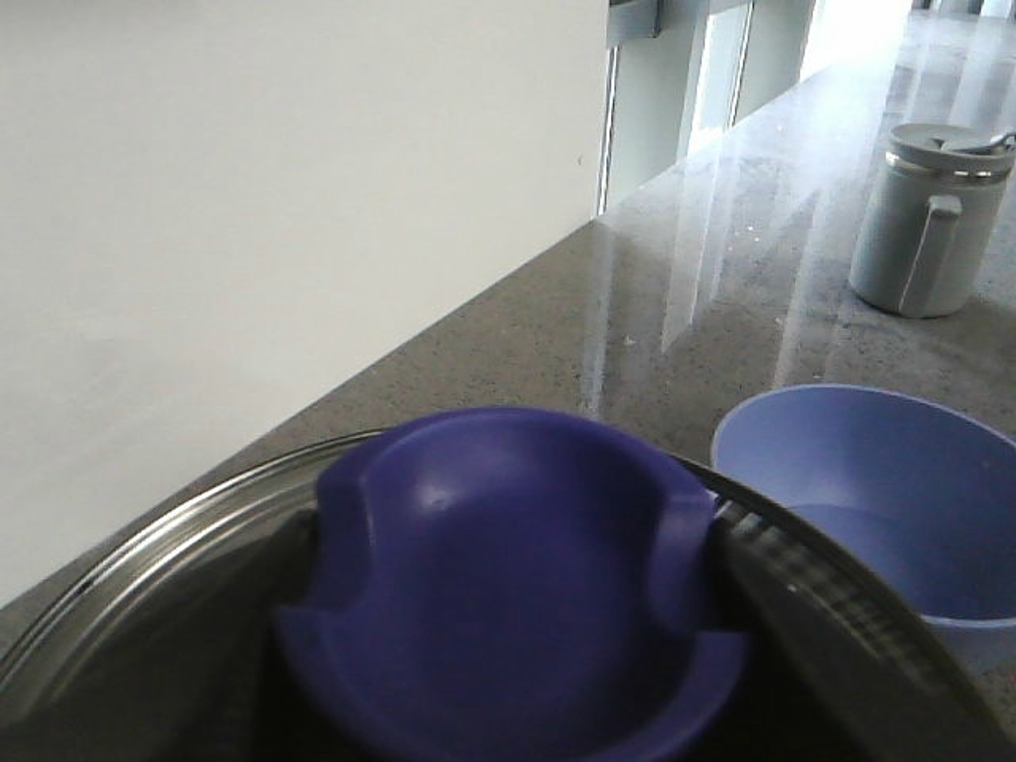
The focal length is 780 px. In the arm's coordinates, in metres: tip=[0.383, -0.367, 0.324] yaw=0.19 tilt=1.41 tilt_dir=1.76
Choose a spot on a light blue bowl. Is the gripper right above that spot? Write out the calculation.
Light blue bowl: pixel (900, 477)
Spot straight below the gripper: (506, 571)
Gap right in the image ≈ 0.203 m
Gap up in the image ≈ 0.230 m
Image right, in the arm's axes = (cos(yaw), sin(yaw)) = (cos(0.19), sin(0.19)) = (0.982, 0.189)
Image up, in the arm's axes = (-sin(yaw), cos(yaw)) = (-0.189, 0.982)
Move = gap right · image right + gap up · image up = 0.203 · (0.982, 0.189) + 0.230 · (-0.189, 0.982) = (0.156, 0.264) m
Goal = tip + move = (0.383, -0.367) + (0.156, 0.264) = (0.539, -0.103) m
Distance to move = √(0.156² + 0.264²) = 0.307 m
Lined up (within 0.02 m)? 0.307 ≥ 0.02, so no
